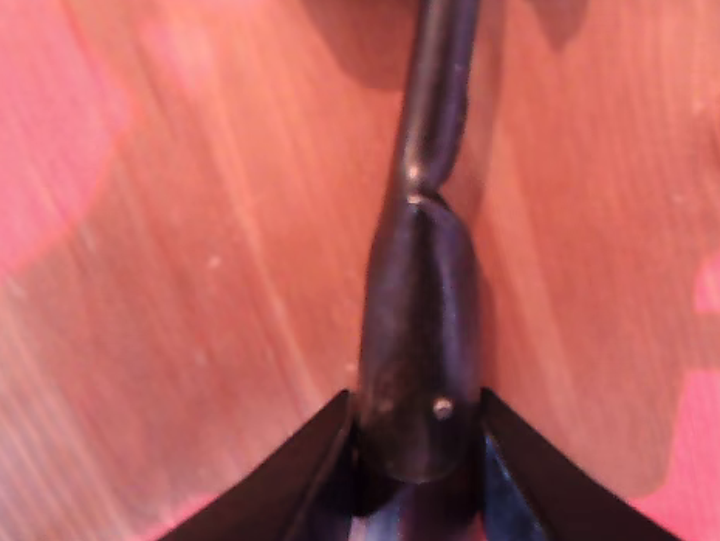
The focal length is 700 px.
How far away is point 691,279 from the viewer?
0.419 ft

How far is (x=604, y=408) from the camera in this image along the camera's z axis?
0.14 m

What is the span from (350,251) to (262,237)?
1.6cm

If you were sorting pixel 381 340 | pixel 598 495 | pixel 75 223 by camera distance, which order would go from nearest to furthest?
pixel 598 495, pixel 381 340, pixel 75 223

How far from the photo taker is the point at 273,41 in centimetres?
11.8

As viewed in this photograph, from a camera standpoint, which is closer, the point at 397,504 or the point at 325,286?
the point at 397,504

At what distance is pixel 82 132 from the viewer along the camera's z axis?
0.411 ft

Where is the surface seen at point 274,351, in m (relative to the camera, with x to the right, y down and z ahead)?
(-0.016, 0.016, 0.137)

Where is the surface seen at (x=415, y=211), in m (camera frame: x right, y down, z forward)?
(0.009, -0.009, 0.107)

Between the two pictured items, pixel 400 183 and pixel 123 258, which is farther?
pixel 123 258

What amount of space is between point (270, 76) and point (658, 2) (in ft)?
0.21

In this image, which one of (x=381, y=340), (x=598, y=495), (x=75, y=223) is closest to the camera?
(x=598, y=495)

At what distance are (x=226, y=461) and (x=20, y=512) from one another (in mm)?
46

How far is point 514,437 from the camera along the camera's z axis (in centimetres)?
10.7

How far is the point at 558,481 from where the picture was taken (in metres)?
0.09

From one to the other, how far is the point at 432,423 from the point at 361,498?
0.02 m

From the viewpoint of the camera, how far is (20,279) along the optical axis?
13.6 centimetres

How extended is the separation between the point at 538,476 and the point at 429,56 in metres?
0.06

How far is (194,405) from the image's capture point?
0.14 metres

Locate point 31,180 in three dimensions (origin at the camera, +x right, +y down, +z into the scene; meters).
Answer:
(-0.058, -0.016, 0.129)

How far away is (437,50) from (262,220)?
45 mm

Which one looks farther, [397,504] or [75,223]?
[75,223]

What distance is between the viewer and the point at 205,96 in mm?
122
